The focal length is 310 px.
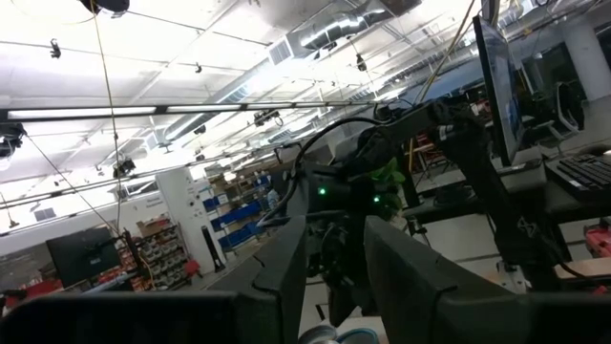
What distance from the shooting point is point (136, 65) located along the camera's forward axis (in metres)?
3.38

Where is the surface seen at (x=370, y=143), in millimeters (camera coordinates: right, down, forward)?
(80, -39, 393)

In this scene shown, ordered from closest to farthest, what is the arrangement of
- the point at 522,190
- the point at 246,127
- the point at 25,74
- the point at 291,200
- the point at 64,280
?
1. the point at 291,200
2. the point at 522,190
3. the point at 64,280
4. the point at 25,74
5. the point at 246,127

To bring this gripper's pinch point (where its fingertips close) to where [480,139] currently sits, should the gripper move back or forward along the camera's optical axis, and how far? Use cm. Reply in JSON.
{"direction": "forward", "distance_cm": 42.9}

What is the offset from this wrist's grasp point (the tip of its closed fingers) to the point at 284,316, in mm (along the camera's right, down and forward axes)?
(-15, 9, -48)

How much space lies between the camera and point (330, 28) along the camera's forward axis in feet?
11.43

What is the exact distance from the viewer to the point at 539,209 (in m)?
0.89

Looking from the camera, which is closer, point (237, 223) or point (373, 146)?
point (373, 146)

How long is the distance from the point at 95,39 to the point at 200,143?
8.265 ft

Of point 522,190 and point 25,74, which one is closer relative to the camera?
point 522,190

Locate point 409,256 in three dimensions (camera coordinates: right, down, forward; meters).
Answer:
(0.024, 0.019, 0.074)

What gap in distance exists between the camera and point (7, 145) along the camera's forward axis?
11.044 ft

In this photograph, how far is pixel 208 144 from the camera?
17.206 feet

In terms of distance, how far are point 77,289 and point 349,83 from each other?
177.97 inches

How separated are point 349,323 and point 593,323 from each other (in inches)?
21.79

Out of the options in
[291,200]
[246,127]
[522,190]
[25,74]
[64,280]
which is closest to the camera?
[291,200]

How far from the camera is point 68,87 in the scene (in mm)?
3218

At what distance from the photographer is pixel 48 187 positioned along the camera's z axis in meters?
4.36

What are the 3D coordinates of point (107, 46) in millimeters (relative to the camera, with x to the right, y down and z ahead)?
(-1945, -1244, 2965)

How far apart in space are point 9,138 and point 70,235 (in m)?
1.69

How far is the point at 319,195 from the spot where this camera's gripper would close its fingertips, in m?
0.25

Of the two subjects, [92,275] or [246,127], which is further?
[246,127]

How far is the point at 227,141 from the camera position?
5375mm

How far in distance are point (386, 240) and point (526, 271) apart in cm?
71.7

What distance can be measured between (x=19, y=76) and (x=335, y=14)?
315.3cm

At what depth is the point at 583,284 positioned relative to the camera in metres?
0.60

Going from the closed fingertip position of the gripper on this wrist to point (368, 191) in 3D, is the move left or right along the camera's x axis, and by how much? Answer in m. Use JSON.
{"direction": "right", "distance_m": 0.067}
